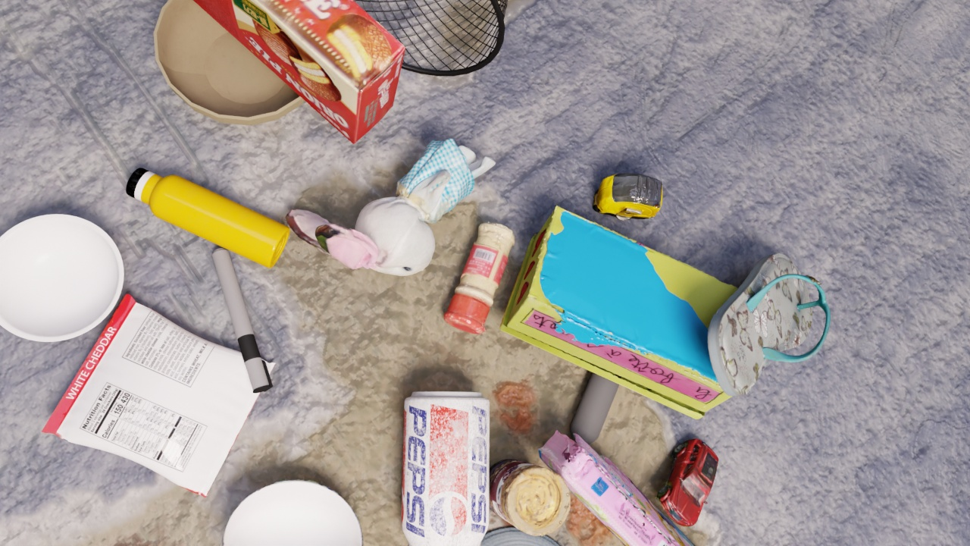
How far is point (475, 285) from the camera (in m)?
0.66
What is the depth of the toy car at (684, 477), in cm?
68.1
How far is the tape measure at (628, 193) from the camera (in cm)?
72.0
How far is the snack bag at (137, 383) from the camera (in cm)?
60.9
